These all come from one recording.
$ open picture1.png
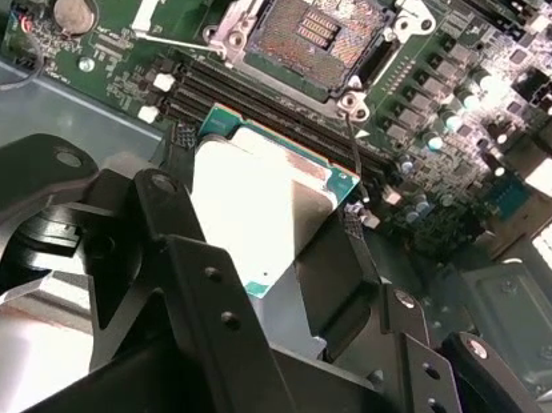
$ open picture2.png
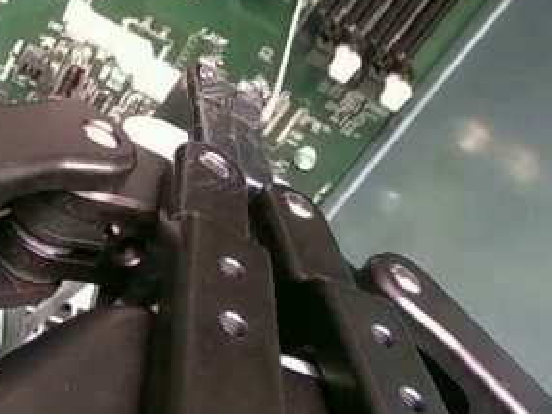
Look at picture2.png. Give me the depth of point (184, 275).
9.1 cm.
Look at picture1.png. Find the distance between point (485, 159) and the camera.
32.6 cm.
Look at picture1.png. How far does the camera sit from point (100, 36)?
26.9 cm.
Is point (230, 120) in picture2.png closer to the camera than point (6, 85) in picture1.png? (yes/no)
Yes.
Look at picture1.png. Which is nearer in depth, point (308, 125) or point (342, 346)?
Point (342, 346).
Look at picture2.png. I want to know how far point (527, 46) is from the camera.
23.2 cm.
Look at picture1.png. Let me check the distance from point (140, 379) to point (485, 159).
29.5 cm.
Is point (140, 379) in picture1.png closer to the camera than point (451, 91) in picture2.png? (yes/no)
Yes.
